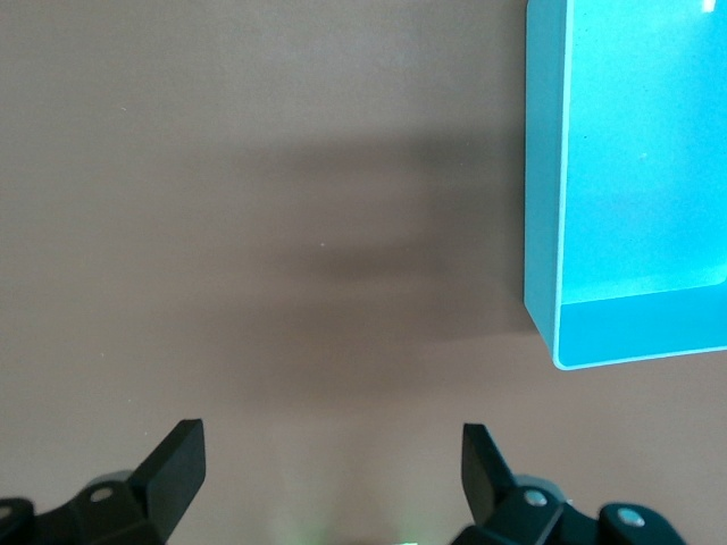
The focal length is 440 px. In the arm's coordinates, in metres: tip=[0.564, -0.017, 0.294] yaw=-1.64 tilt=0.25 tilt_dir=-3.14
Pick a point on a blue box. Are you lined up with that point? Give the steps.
Blue box: pixel (627, 107)
Spot straight below the gripper: (345, 228)
Gap right in the image ≈ 0.262 m
Gap up in the image ≈ 0.111 m
Image right, in the arm's axes = (cos(yaw), sin(yaw)) = (cos(-1.64), sin(-1.64)) = (-0.069, -0.998)
Image up, in the arm's axes = (-sin(yaw), cos(yaw)) = (0.998, -0.069)
Move = gap right · image right + gap up · image up = 0.262 · (-0.069, -0.998) + 0.111 · (0.998, -0.069) = (0.093, -0.269) m
New position = tip + move = (0.564, -0.017) + (0.093, -0.269) = (0.657, -0.286) m
Length of the move = √(0.093² + (-0.269)²) = 0.285 m
Lined up (within 0.02 m)? 0.285 ≥ 0.02, so no
